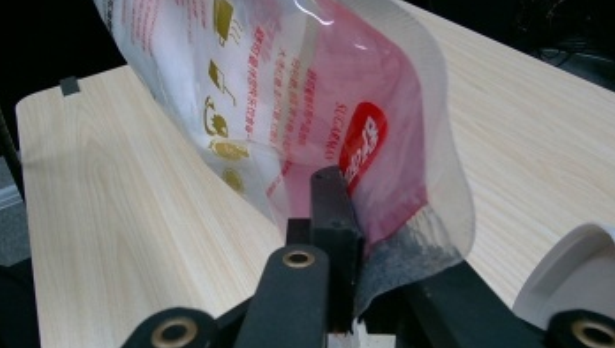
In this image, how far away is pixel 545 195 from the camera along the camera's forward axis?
33.1cm

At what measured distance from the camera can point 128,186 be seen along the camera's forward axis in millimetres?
371

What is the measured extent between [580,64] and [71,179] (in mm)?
1837

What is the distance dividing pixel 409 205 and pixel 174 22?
13.2 cm

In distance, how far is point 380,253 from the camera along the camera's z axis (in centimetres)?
8.0

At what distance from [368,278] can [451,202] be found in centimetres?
2.3

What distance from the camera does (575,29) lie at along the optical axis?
1661 millimetres

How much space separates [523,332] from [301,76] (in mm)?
92

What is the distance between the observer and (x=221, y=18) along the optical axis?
5.48 inches

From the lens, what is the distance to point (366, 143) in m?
0.099

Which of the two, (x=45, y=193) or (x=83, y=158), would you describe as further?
(x=83, y=158)

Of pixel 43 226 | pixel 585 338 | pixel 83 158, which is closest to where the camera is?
pixel 585 338

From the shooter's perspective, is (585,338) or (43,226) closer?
(585,338)

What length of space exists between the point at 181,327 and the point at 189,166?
0.345 metres

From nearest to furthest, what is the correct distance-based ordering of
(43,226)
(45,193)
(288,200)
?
(288,200) → (43,226) → (45,193)

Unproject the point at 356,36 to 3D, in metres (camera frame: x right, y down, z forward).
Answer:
(0.012, -0.035, 0.096)

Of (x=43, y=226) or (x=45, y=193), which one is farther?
(x=45, y=193)

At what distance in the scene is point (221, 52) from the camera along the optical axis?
148 mm

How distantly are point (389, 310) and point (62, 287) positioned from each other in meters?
0.308

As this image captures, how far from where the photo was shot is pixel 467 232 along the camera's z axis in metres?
0.072

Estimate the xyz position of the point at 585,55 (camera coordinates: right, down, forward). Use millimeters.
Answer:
(1165, -496, 1580)

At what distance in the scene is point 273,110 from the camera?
0.142 m

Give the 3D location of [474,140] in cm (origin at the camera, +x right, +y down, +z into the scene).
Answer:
(17.0, -3.4, 38.7)
